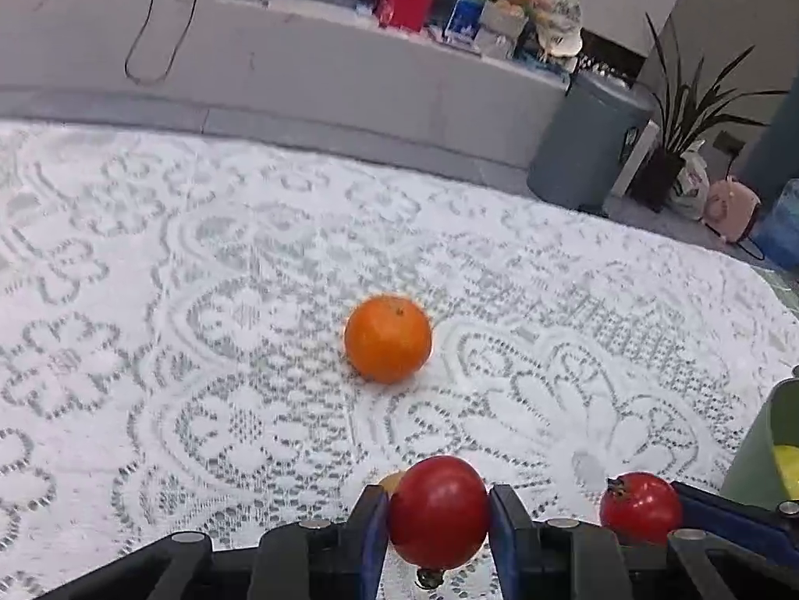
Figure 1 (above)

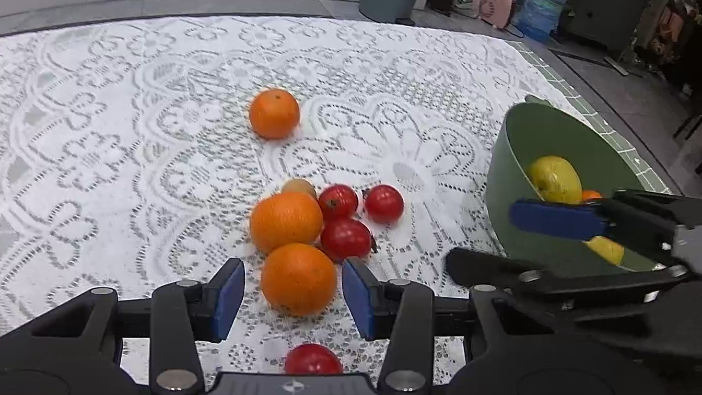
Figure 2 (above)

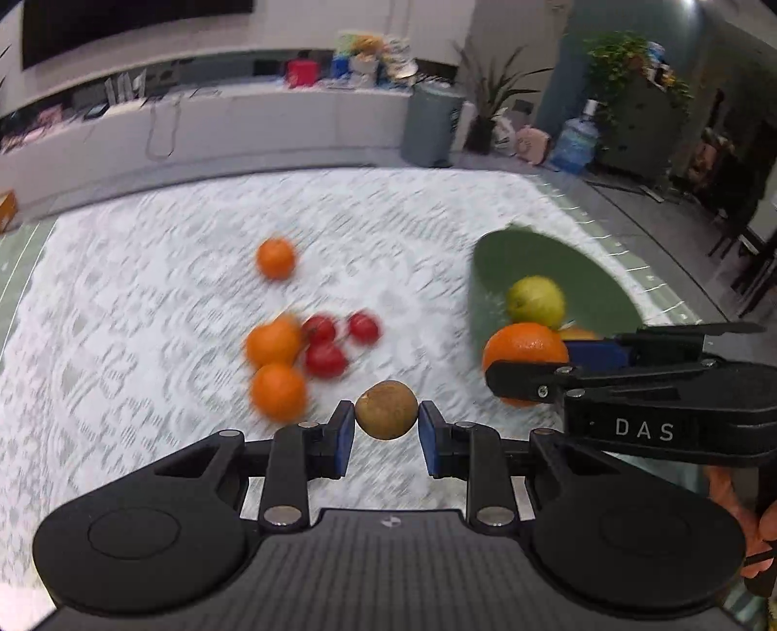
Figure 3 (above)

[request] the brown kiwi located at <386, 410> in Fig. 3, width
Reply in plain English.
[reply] Around 2.6 centimeters across.
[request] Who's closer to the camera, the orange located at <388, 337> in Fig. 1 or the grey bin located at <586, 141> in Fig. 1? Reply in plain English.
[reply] Closer: the orange
